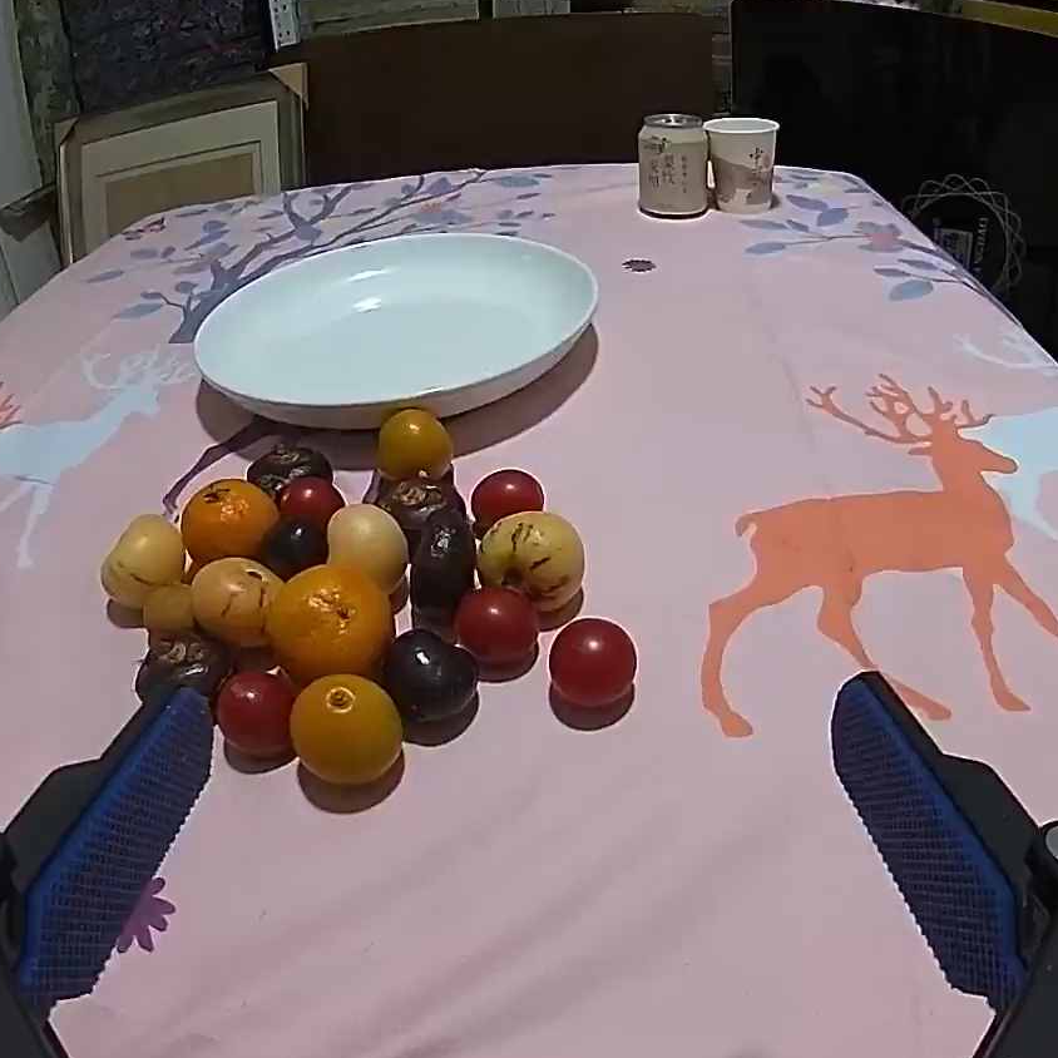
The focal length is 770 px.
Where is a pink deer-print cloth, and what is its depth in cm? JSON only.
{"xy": [622, 978], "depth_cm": 18.1}
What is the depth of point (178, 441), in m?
0.426
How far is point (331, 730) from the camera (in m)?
0.225
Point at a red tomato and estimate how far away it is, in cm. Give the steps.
Location: (594, 654)
Edge pixels: (592, 618), (592, 707)
Size in the image = 707 - 618 = 89 px
Real size: about 3.1 cm
Depth = focal length * real size / size in the image = 770 * 3.1 / 89 = 26.8 cm
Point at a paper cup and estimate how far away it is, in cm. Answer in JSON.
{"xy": [741, 141], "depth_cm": 64.2}
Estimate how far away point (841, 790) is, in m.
0.224
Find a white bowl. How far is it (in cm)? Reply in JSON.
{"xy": [434, 321], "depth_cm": 51.4}
